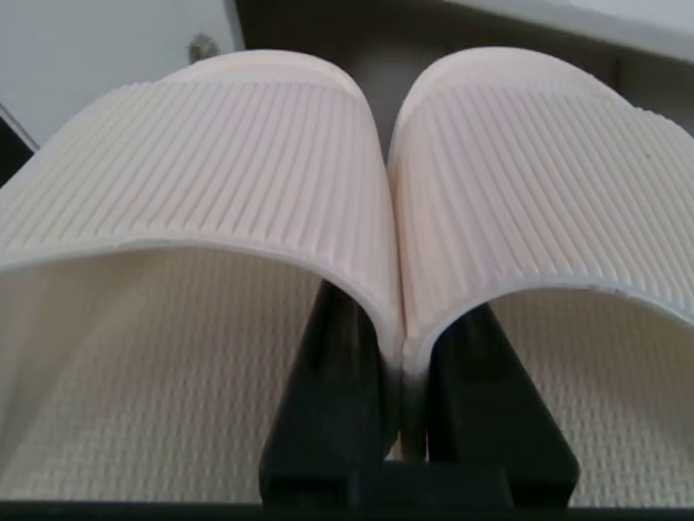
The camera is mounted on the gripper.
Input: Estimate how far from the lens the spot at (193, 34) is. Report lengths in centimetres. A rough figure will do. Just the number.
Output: 32
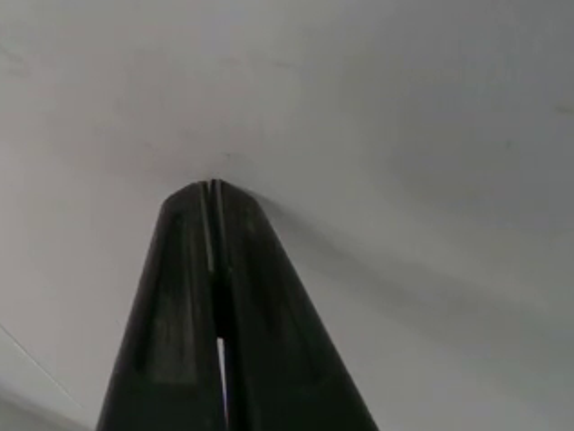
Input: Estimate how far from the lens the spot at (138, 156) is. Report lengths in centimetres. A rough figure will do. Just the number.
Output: 14
